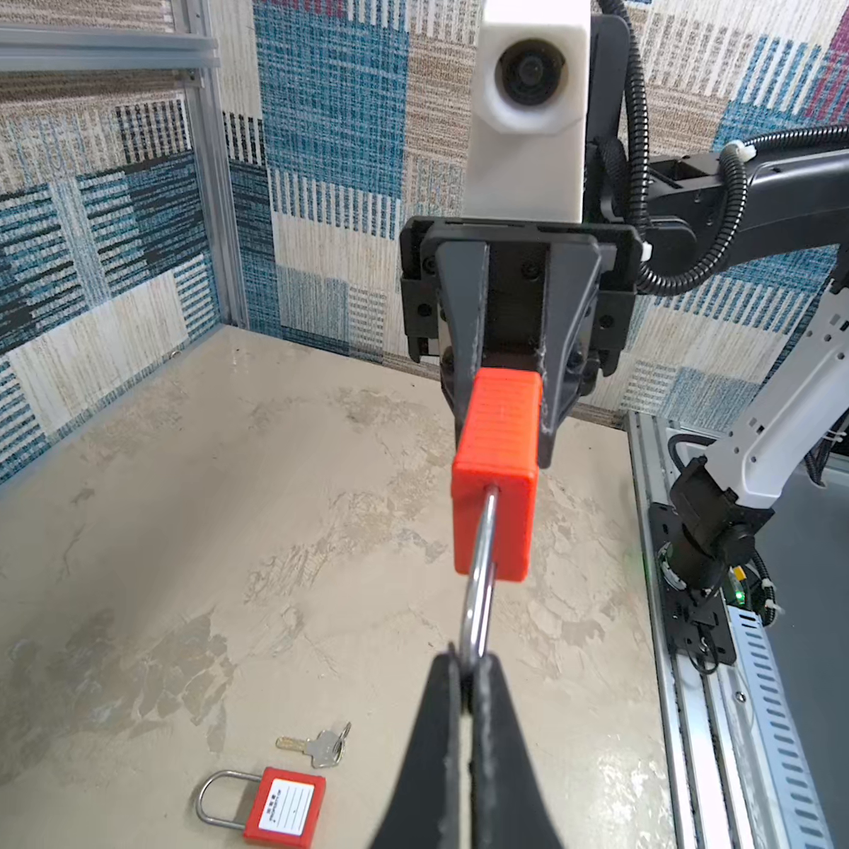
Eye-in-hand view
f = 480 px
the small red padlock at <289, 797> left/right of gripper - Left.
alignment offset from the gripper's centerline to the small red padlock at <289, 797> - Left by 12.7cm / down by 29.6cm.
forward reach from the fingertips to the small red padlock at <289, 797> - 12.8cm.
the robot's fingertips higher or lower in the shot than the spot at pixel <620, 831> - Higher.
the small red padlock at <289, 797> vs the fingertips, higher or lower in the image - Lower.
